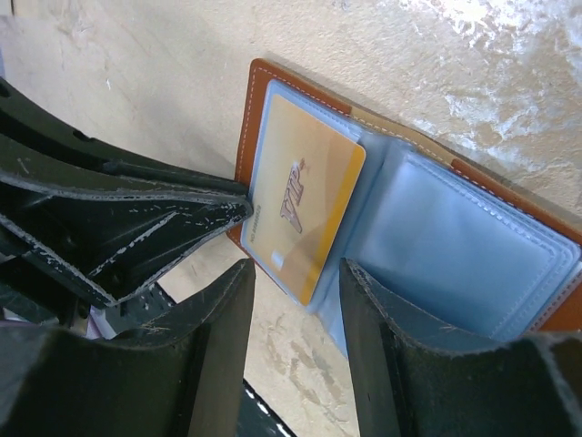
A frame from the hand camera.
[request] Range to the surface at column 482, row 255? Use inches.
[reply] It's about 4.3 in away.
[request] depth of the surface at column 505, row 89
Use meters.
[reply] Roughly 0.106 m from the viewpoint.
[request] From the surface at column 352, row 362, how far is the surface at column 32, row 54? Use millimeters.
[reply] ~442 mm
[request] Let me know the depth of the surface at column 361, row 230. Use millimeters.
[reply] Its depth is about 141 mm.
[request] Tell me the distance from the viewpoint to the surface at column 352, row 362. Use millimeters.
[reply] It's about 115 mm away.
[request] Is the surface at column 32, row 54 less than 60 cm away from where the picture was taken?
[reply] yep
